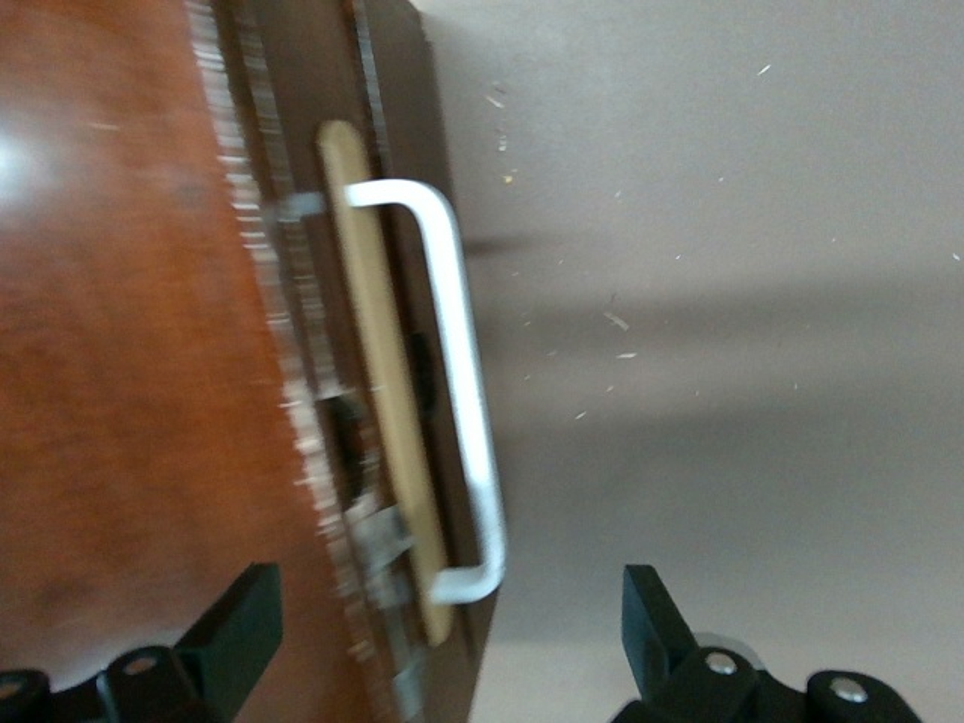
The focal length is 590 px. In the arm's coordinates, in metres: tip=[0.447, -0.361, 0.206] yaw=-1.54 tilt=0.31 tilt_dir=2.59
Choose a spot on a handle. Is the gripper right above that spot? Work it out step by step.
Handle: pixel (460, 386)
Where the gripper would land: (485, 482)
Error right in the image ≈ -0.009 m
Error up in the image ≈ 0.039 m
Image right, in the arm's axes = (cos(yaw), sin(yaw)) = (cos(-1.54), sin(-1.54)) = (0.031, -1.000)
Image up, in the arm's axes = (-sin(yaw), cos(yaw)) = (1.000, 0.031)
Move = error right × image right + error up × image up = -0.009 × (0.031, -1.000) + 0.039 × (1.000, 0.031) = (0.039, 0.010) m
New position = tip + move = (0.447, -0.361) + (0.039, 0.010) = (0.486, -0.351) m
Distance to move = √(0.039² + 0.010²) = 0.040 m
Lined up (within 0.02 m)? 0.040 ≥ 0.02, so no
